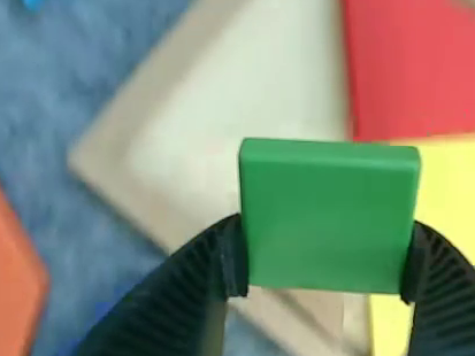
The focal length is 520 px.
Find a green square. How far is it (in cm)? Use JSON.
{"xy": [327, 206], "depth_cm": 10.6}
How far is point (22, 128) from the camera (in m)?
0.155
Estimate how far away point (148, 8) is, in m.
0.154
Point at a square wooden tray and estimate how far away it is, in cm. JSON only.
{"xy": [301, 320], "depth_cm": 15.3}
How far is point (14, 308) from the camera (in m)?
0.148
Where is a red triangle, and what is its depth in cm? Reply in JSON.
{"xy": [431, 72], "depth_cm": 15.0}
